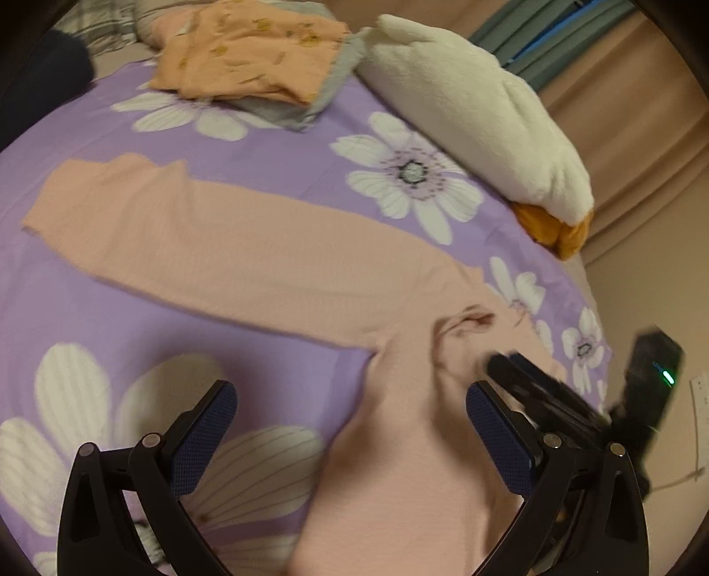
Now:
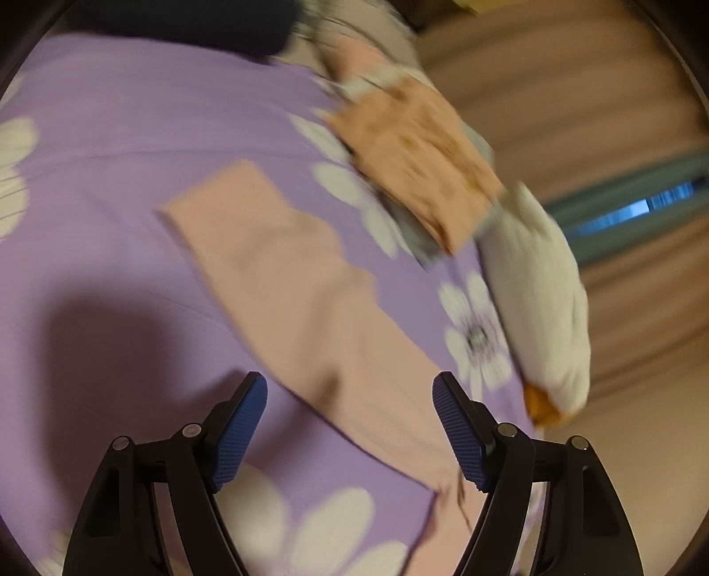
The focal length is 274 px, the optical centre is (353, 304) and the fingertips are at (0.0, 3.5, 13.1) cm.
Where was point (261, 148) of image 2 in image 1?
[84, 145]
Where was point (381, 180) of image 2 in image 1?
[203, 91]
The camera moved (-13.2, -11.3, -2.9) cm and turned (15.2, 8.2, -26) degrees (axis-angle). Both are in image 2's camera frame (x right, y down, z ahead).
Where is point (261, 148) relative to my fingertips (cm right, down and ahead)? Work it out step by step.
In image 1: (84, 145)
Lens distortion: too large to triangulate
Estimated depth ≈ 18.5 cm
Right of the camera ≈ -7.4 cm
Down from the camera ≈ -12.5 cm
Offset = (right, down, depth) - fingertips = (-7.4, -12.5, 18.5) - (0.0, 3.5, 13.1) = (-7.4, -16.0, 5.4) cm
Between the fingers? no
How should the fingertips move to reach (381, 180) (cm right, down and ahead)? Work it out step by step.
In image 1: (203, 91)
Lens distortion: too large to triangulate
Estimated depth ≈ 31.0 cm
Right of the camera ≈ 3.5 cm
Down from the camera ≈ -15.3 cm
Offset = (right, down, depth) - fingertips = (3.5, -15.3, 31.0) - (0.0, 3.5, 13.1) = (3.5, -18.8, 17.9) cm
Between the fingers? no
